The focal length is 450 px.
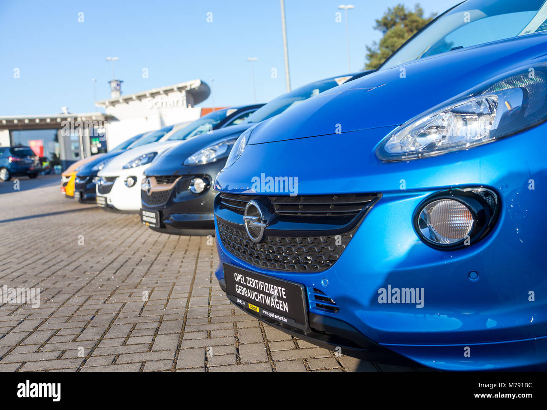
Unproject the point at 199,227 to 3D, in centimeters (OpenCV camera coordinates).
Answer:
(-70, 22, 430)

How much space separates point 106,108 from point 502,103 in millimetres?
39722

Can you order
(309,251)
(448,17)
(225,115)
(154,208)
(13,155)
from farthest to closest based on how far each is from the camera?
(13,155)
(225,115)
(154,208)
(448,17)
(309,251)

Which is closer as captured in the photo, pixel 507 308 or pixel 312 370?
pixel 507 308

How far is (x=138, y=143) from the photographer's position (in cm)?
941

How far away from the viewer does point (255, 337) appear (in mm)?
2635

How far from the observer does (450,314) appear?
59.1 inches

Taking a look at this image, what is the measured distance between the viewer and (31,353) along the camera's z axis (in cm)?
256

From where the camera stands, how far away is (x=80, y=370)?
2.31 m

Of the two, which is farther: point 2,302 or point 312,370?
point 2,302

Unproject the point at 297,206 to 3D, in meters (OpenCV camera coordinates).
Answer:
(0.10, 0.00, 1.84)

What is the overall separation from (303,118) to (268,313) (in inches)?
38.6

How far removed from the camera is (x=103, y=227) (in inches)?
287

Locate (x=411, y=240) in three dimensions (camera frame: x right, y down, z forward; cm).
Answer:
(46, 12, 152)

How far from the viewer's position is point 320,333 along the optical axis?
181 cm

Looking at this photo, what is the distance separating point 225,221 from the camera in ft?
7.72

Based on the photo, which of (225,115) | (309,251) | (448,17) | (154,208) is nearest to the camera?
(309,251)

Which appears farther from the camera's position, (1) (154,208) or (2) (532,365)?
(1) (154,208)

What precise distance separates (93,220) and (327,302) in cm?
724

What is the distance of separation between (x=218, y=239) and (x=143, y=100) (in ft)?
116

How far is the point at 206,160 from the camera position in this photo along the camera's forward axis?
14.4 feet

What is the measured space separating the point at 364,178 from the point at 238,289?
3.15 feet
